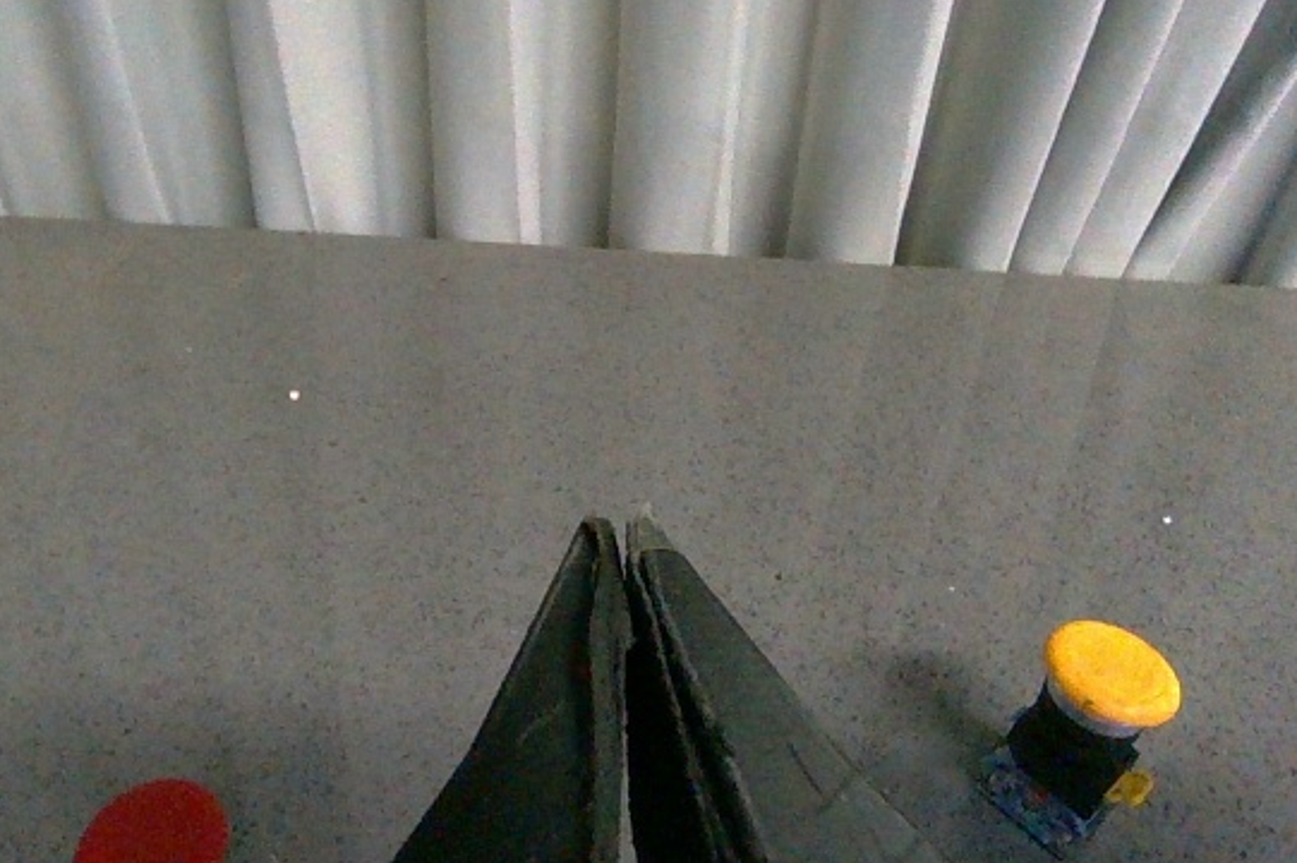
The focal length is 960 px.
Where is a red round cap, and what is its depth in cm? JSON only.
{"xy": [154, 847], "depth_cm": 22.8}
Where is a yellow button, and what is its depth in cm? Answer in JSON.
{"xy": [1080, 732], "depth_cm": 28.8}
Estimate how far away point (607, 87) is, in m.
0.678
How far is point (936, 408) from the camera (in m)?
0.543
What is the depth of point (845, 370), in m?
0.576
